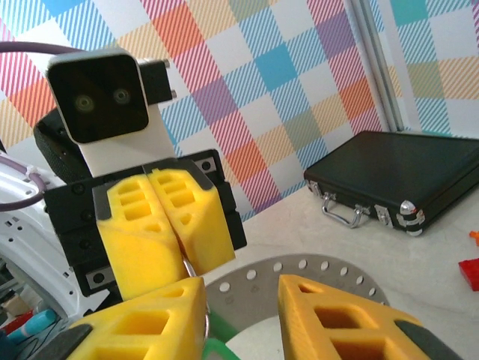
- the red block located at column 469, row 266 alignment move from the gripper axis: right 11 inches and down 7 inches
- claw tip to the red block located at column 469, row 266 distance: 16 inches
